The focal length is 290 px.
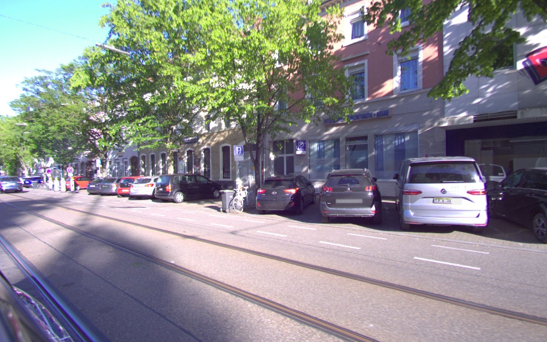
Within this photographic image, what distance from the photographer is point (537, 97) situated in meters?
10.7

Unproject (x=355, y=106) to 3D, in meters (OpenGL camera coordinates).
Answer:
(4.37, 3.33, -15.30)

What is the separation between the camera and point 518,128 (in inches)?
436

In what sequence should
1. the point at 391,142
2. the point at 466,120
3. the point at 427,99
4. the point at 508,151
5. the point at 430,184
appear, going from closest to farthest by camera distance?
the point at 430,184 → the point at 466,120 → the point at 427,99 → the point at 391,142 → the point at 508,151

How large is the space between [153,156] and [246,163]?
1401cm

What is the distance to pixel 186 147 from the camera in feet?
84.6

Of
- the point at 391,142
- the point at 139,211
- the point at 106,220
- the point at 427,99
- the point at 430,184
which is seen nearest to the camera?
the point at 430,184

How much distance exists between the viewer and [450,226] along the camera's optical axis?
24.9 ft

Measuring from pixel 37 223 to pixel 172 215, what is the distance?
13.2 ft

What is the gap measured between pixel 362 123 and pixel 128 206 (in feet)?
42.7

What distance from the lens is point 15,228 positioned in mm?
8066

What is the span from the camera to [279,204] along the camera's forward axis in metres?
10.5

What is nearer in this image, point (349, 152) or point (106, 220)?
point (106, 220)

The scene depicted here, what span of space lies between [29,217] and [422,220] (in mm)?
13065

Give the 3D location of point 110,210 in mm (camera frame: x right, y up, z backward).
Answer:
(-7313, -1710, -12805)

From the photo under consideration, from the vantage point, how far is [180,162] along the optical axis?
86.6 ft

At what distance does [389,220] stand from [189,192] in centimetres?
1160

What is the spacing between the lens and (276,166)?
2011cm

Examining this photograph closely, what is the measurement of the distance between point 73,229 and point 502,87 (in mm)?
15592

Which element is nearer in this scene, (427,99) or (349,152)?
(427,99)

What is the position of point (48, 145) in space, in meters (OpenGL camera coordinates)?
(-27.05, 3.00, -34.17)

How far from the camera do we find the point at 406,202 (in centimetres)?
735

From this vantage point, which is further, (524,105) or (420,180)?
(524,105)
